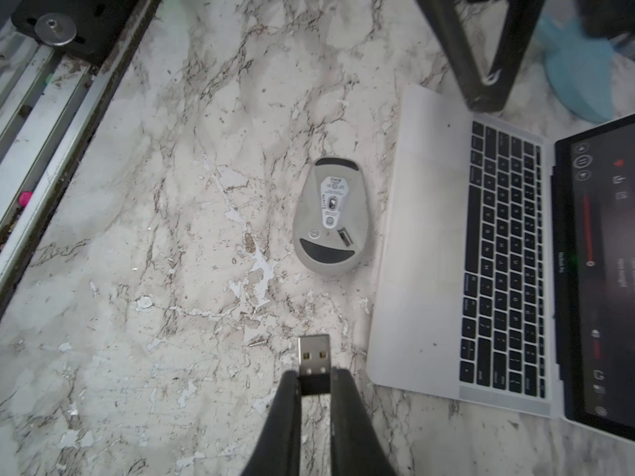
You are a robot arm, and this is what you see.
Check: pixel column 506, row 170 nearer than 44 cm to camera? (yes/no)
yes

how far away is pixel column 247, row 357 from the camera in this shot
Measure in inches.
~9 in

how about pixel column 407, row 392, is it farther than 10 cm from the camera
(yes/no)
yes

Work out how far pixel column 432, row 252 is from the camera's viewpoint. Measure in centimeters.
~28 cm

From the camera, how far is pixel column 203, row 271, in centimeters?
~23 cm

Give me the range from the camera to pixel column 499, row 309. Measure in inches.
~11 in

